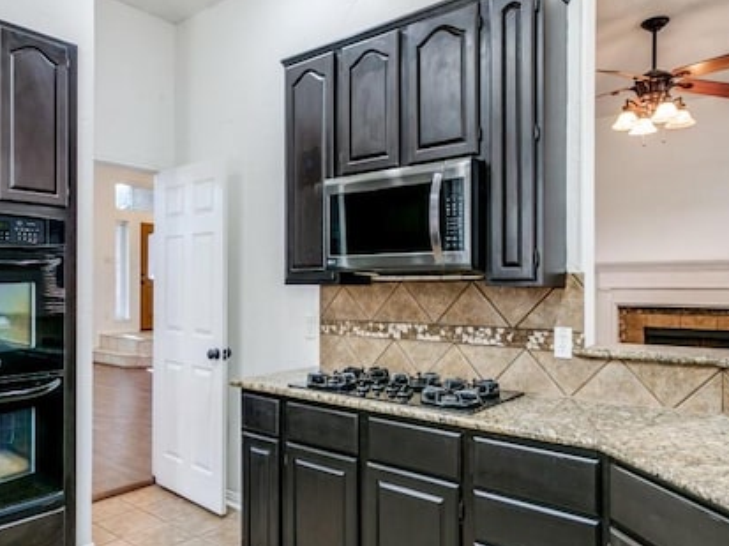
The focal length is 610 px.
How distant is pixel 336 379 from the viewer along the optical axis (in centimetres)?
283

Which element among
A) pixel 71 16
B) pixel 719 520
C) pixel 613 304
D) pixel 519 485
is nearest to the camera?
pixel 719 520

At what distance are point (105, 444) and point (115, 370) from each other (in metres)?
4.08

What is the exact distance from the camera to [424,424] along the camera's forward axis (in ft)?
7.54

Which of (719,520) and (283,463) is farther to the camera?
(283,463)

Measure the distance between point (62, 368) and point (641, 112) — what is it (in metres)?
4.21

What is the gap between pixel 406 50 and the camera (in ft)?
9.10

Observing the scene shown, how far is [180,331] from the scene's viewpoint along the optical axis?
4014 millimetres

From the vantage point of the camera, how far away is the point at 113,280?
10.2m

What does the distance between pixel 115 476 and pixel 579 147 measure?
3.79 m

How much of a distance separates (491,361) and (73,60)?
8.26 ft

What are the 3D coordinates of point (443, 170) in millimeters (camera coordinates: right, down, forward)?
(322, -425, 2576)

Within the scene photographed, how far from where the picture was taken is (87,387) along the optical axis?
302 centimetres

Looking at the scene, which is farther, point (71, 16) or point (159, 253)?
point (159, 253)

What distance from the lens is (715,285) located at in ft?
21.0

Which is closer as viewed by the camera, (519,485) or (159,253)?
(519,485)

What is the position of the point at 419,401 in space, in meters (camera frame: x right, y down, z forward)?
(0.21, 0.51, 2.46)

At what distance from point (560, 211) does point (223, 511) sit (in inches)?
105

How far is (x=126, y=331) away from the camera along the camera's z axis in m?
10.4

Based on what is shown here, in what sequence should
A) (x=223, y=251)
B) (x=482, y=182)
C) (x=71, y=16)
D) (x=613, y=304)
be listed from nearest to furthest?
(x=482, y=182), (x=71, y=16), (x=223, y=251), (x=613, y=304)

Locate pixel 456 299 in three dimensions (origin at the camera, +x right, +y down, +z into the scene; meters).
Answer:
(0.44, 0.13, 3.03)

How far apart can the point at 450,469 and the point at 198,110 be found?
3115 millimetres

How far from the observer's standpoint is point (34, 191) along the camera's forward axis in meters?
2.74
